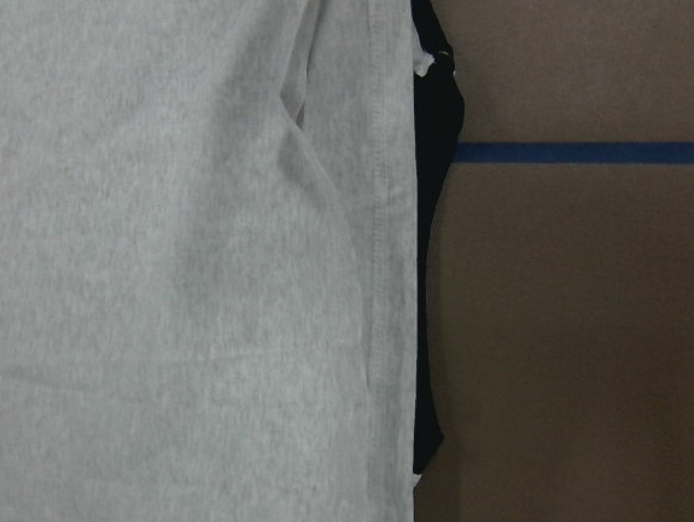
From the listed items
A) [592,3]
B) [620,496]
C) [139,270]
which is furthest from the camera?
[139,270]

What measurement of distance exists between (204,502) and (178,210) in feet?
0.486

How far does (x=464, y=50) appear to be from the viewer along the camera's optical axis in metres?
0.276

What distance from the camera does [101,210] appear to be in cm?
30.3

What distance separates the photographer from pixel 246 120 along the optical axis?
0.281 metres

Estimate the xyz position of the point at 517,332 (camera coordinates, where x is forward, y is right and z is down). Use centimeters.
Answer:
(26.0, 7.9, 3.3)

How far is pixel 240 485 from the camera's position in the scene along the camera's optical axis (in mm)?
273

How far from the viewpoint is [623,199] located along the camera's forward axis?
10.07 inches

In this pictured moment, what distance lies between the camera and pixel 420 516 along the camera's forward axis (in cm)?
26.0

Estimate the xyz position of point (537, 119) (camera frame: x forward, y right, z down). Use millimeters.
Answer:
(266, 90, -67)

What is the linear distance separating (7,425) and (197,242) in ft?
0.498

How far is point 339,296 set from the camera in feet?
0.888

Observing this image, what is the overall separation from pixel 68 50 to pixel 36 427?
0.213 m

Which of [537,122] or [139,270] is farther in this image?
[139,270]

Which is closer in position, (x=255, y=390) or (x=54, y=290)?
(x=255, y=390)

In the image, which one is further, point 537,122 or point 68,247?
point 68,247

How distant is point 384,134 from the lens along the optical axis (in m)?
0.271

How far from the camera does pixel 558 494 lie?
0.250 m

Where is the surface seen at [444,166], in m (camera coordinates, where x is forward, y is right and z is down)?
(0.271, 0.047, -0.046)

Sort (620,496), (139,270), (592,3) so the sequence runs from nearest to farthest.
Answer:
(620,496) → (592,3) → (139,270)

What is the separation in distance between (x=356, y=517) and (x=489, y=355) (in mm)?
97

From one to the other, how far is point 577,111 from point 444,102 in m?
0.061

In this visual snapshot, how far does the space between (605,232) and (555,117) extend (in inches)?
2.29
